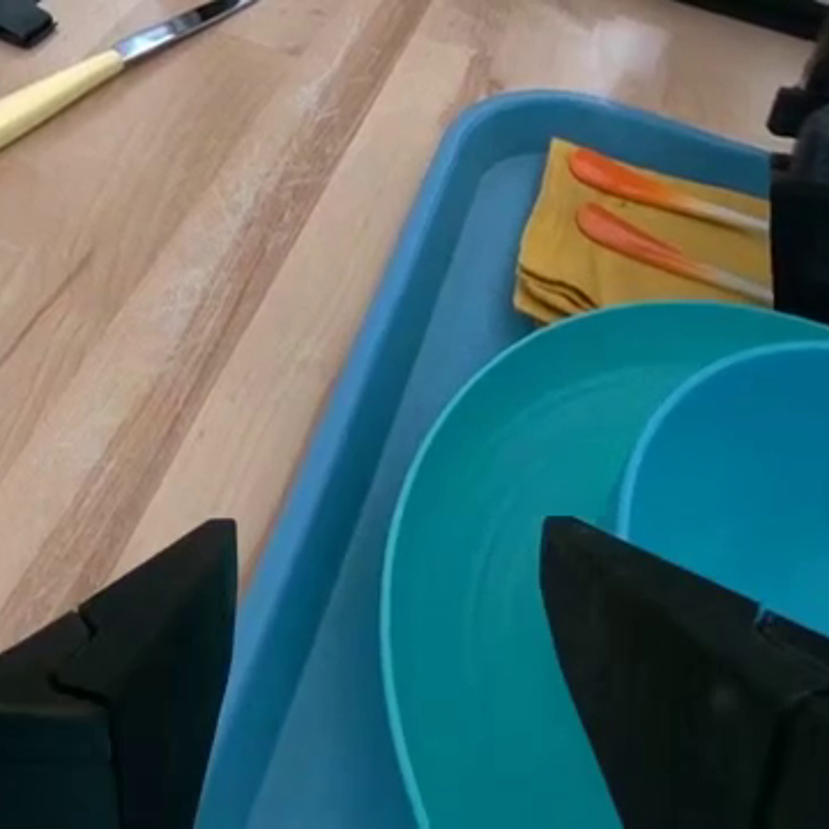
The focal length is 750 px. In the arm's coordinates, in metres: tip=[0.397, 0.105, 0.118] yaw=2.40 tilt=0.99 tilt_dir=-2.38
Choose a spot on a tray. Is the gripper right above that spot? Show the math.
Tray: at (302, 770)
Spot straight below the gripper: (312, 739)
Gap right in the image ≈ -0.002 m
Gap up in the image ≈ -0.008 m
Image right, in the arm's axes = (cos(yaw), sin(yaw)) = (cos(2.40), sin(2.40)) = (-0.737, 0.675)
Image up, in the arm's axes = (-sin(yaw), cos(yaw)) = (-0.675, -0.737)
Move = gap right × image right + gap up × image up = -0.002 × (-0.737, 0.675) + (-0.008) × (-0.675, -0.737) = (0.007, 0.005) m
New position = tip + move = (0.397, 0.105) + (0.007, 0.005) = (0.404, 0.110) m
Length of the move = √(0.007² + 0.005²) = 0.009 m
Lined up (within 0.02 m)? 0.009 < 0.02, so yes
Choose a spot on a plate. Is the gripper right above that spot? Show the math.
Plate: at (528, 445)
Spot straight below the gripper: (312, 739)
Gap right in the image ≈ 0.069 m
Gap up in the image ≈ 0.086 m
Image right, in the arm's axes = (cos(yaw), sin(yaw)) = (cos(2.40), sin(2.40)) = (-0.737, 0.675)
Image up, in the arm's axes = (-sin(yaw), cos(yaw)) = (-0.675, -0.737)
Move = gap right × image right + gap up × image up = 0.069 × (-0.737, 0.675) + 0.086 × (-0.675, -0.737) = (-0.109, -0.017) m
New position = tip + move = (0.397, 0.105) + (-0.109, -0.017) = (0.288, 0.088) m
Length of the move = √((-0.109)² + (-0.017)²) = 0.110 m
Lined up (within 0.02 m)? 0.110 ≥ 0.02, so no
